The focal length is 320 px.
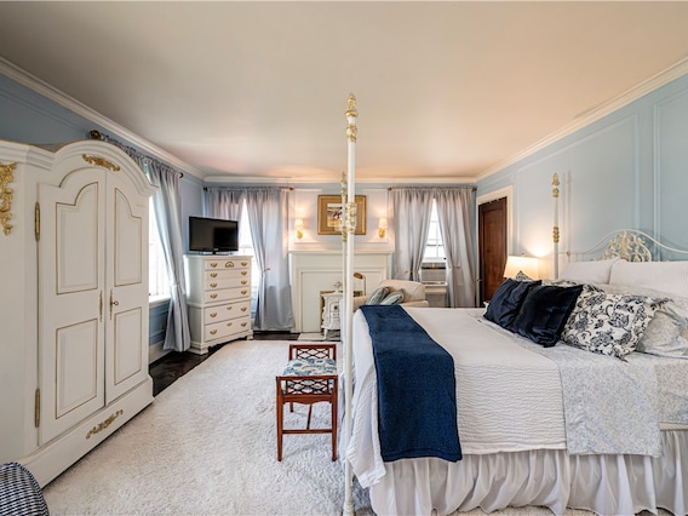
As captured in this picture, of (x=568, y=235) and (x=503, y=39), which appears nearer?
(x=503, y=39)

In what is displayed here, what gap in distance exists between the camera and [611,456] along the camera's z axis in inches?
62.3

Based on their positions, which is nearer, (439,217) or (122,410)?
(122,410)

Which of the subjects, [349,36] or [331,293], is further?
[331,293]

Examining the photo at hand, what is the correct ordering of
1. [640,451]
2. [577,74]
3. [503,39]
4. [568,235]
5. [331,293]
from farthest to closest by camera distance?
[331,293]
[568,235]
[577,74]
[503,39]
[640,451]

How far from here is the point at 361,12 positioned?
165 cm

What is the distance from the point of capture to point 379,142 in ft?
11.8

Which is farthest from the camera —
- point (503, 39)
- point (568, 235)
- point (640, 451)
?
point (568, 235)

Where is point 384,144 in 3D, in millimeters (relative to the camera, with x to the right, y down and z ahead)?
(459, -1282, 3667)

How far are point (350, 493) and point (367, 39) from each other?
2.42 m

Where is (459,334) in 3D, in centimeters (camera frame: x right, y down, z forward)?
(76, 51, 214)

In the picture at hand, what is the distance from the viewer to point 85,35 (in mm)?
1835

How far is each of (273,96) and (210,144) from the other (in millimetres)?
1510

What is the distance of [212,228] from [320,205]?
1.71 meters

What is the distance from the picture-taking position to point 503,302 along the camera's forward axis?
2.48 metres

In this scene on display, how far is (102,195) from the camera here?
2150mm

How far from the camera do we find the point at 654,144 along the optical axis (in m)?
2.32

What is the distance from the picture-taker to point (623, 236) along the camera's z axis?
248 cm

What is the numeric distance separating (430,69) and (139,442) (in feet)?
10.4

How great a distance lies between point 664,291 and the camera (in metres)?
1.93

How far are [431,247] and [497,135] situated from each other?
7.50 ft

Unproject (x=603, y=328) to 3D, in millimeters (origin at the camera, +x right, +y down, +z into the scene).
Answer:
(1389, 378, 1738)

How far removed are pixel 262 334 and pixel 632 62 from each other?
4.94 m
